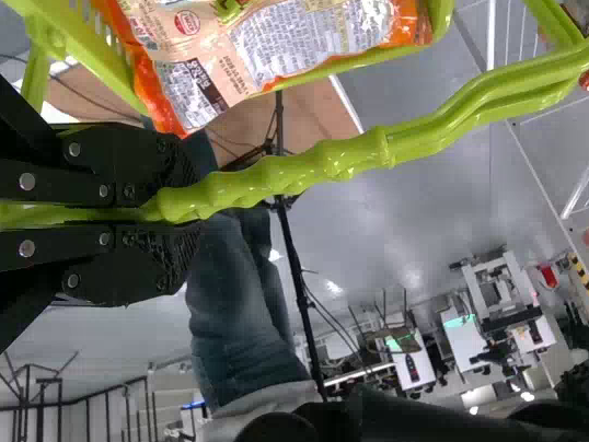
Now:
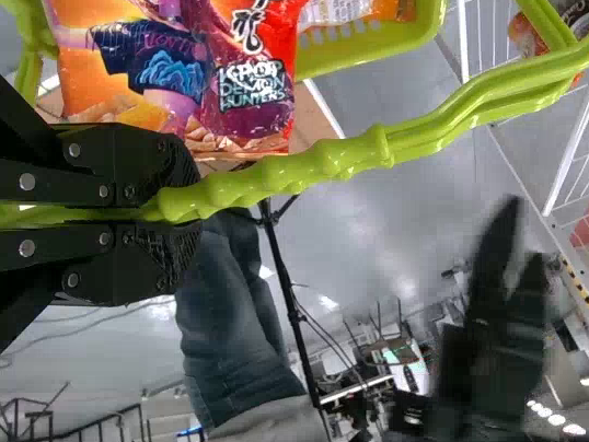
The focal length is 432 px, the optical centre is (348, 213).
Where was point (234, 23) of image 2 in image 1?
moved
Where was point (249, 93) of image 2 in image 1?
moved
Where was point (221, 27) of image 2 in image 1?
moved
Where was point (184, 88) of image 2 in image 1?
moved
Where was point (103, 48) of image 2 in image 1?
moved
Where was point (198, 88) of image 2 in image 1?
moved
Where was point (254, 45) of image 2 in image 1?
moved
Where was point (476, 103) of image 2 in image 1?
moved
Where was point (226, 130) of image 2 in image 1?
moved
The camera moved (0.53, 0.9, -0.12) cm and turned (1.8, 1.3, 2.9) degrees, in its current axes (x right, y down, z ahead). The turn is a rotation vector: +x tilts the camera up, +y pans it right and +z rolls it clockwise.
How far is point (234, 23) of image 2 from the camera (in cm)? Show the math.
Same point in image 1: it moved, so can't triangulate
Estimated depth ≈ 23.8 cm
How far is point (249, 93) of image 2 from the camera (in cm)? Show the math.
Same point in image 1: it moved, so can't triangulate
Estimated depth ≈ 25.1 cm
